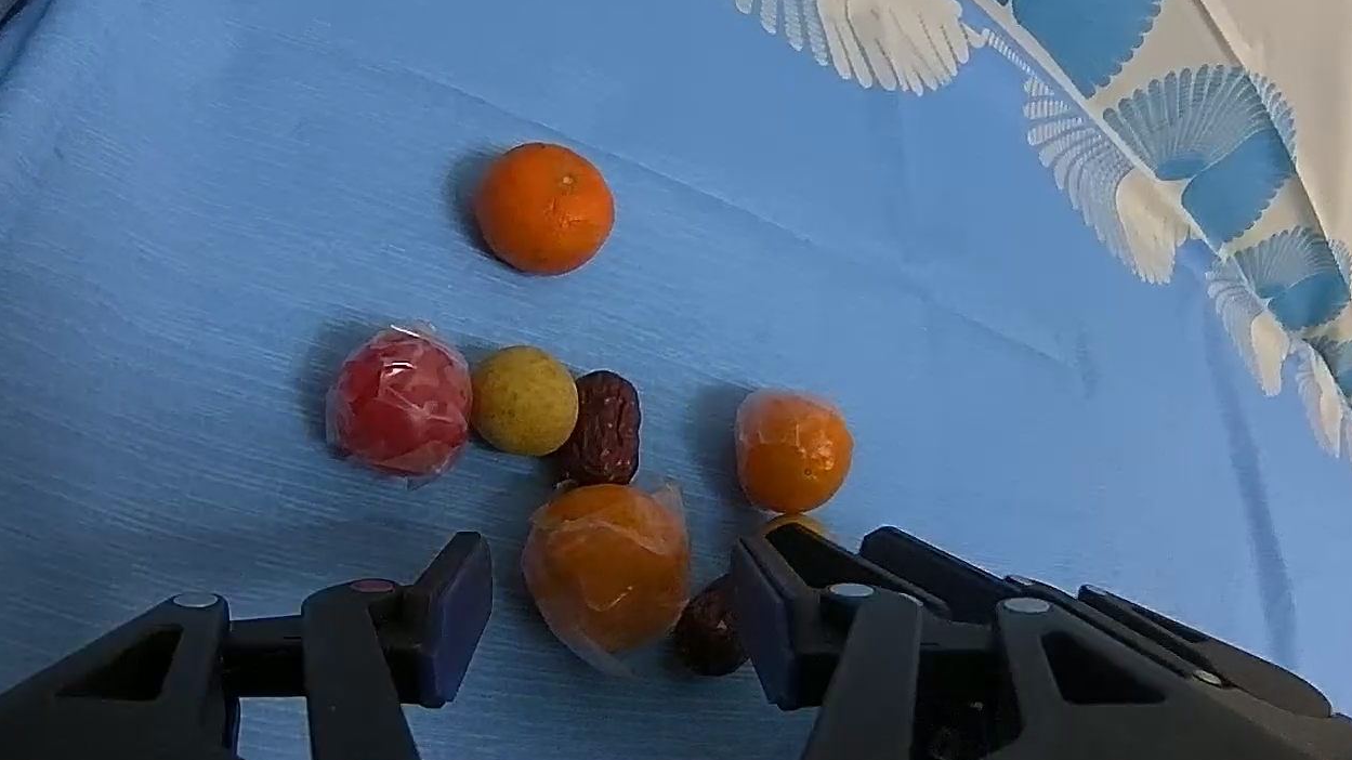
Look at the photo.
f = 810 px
Question: With left and right reversed by mistake, which of the plastic-wrapped orange at pixel (607, 571) or the wrapped red fruit at pixel (398, 419) would be picked as 'the one on the right'? Answer in JSON.
Answer: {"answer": "the wrapped red fruit"}

Question: Which side edge of the image is the plastic-wrapped orange at pixel (607, 571) not nearer to than the wrapped red fruit at pixel (398, 419), right or left? Answer in JSON.
Answer: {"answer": "left"}

